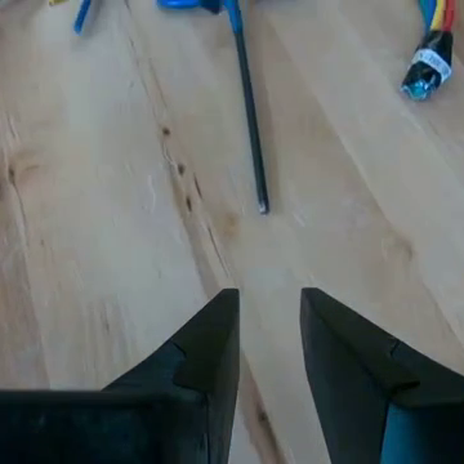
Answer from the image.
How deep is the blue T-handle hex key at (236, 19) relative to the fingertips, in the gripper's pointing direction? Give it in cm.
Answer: ~19.1 cm
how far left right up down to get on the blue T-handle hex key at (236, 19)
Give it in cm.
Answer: left 1.1 cm, up 9.3 cm
